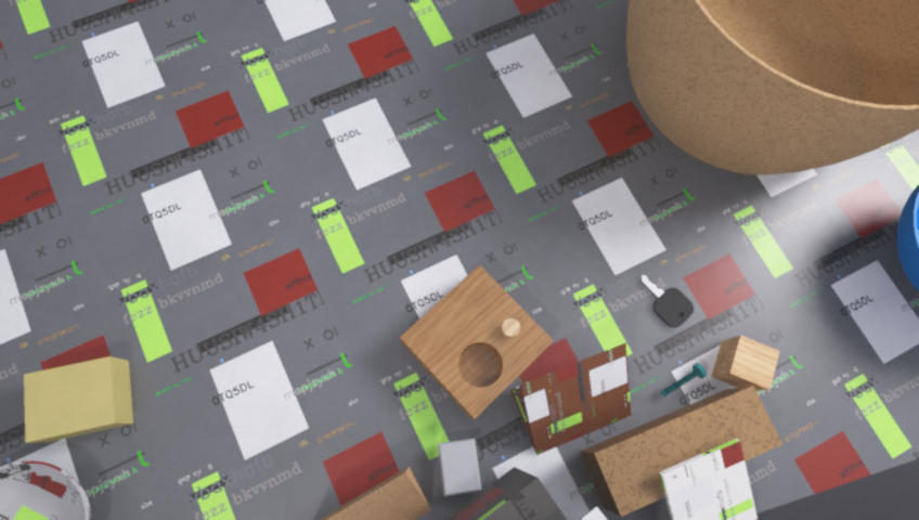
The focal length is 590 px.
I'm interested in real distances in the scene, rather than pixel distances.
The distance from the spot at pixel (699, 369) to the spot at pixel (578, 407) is 10 cm.
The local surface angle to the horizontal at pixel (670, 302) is 0 deg.
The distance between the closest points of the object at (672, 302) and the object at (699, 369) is 3 cm.
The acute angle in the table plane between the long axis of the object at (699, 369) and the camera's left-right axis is 30 deg.
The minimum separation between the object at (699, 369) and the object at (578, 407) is 3 cm.
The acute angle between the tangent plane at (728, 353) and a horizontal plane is 90 deg.
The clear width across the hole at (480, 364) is 3 cm.
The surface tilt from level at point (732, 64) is 90 deg.
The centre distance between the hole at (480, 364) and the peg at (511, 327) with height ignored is 3 cm.
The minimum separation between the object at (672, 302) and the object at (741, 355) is 3 cm.
